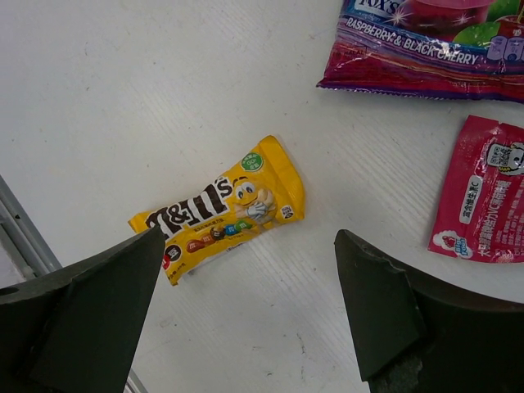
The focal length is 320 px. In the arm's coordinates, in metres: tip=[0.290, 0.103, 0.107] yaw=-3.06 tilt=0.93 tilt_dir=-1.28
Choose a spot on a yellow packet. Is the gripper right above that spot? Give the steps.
Yellow packet: pixel (259, 196)
Spot straight below the gripper: (284, 226)
Error right in the image ≈ -0.015 m
Error up in the image ≈ 0.021 m
Image right, in the arm's axes = (cos(yaw), sin(yaw)) = (cos(-3.06), sin(-3.06)) = (-0.997, -0.082)
Image up, in the arm's axes = (-sin(yaw), cos(yaw)) = (0.082, -0.997)
Move = error right * image right + error up * image up = -0.015 * (-0.997, -0.082) + 0.021 * (0.082, -0.997) = (0.017, -0.020) m
Goal = tip + move = (0.290, 0.103) + (0.017, -0.020) = (0.307, 0.083) m
Length of the move = sqrt(0.017^2 + (-0.020)^2) = 0.026 m
Lined up (within 0.02 m)? 0.026 >= 0.02, so no
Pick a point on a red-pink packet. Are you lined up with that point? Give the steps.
Red-pink packet: pixel (479, 225)
Spot straight below the gripper: (284, 226)
Error right in the image ≈ 0.126 m
Error up in the image ≈ 0.004 m
Image right, in the arm's axes = (cos(yaw), sin(yaw)) = (cos(-3.06), sin(-3.06)) = (-0.997, -0.082)
Image up, in the arm's axes = (-sin(yaw), cos(yaw)) = (0.082, -0.997)
Move = error right * image right + error up * image up = 0.126 * (-0.997, -0.082) + 0.004 * (0.082, -0.997) = (-0.125, -0.014) m
Goal = tip + move = (0.290, 0.103) + (-0.125, -0.014) = (0.165, 0.089) m
Length of the move = sqrt((-0.125)^2 + (-0.014)^2) = 0.126 m
Lined up (within 0.02 m)? 0.126 >= 0.02, so no
